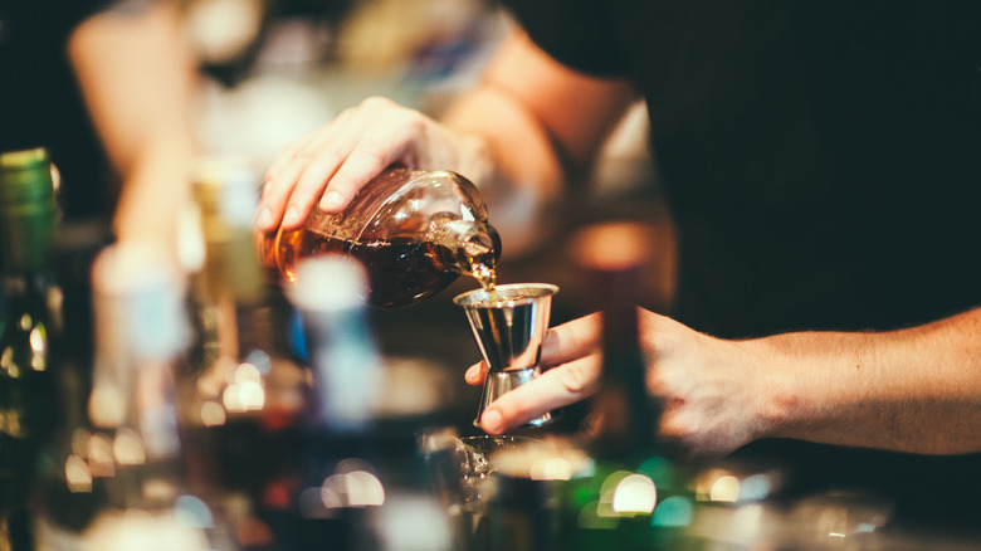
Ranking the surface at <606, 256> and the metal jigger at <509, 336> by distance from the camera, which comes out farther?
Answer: That would be the metal jigger at <509, 336>.
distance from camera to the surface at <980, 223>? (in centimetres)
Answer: I'd estimate 82.4 centimetres.
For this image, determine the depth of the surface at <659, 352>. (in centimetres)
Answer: Around 68.8 centimetres.
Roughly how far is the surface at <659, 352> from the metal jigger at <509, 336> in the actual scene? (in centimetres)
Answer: ~13.3 centimetres
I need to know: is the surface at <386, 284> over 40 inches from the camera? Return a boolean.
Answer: False
